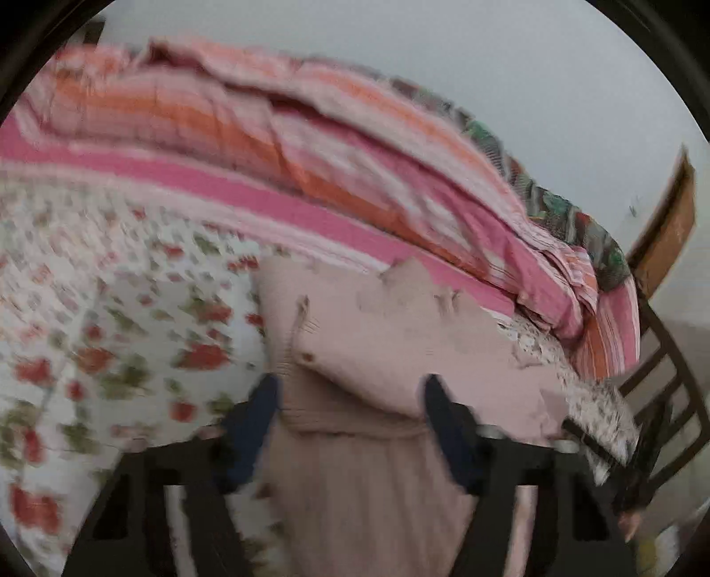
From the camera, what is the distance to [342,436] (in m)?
0.153

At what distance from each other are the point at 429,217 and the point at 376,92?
0.198m

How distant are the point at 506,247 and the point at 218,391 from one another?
17.35 inches

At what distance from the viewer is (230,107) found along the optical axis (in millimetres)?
238

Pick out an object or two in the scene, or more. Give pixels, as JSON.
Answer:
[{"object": "garment", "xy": [391, 346]}, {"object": "brown wooden board", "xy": [666, 231]}]

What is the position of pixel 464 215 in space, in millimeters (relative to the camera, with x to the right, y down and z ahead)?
(165, -137, 357)

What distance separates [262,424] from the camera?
85 millimetres

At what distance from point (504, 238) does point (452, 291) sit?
0.434 feet

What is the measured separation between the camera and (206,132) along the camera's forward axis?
0.249m

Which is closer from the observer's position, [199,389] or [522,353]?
[199,389]

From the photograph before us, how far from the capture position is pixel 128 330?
127 mm

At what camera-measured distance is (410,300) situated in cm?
30.2

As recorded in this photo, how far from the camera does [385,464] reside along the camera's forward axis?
5.88 inches

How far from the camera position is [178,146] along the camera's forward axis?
0.261 m

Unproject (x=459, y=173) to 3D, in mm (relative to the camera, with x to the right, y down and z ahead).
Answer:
(152, -188, 325)

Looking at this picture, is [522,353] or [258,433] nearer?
[258,433]

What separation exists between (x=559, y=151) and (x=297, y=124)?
0.708 meters

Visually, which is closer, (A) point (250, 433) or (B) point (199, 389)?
(A) point (250, 433)
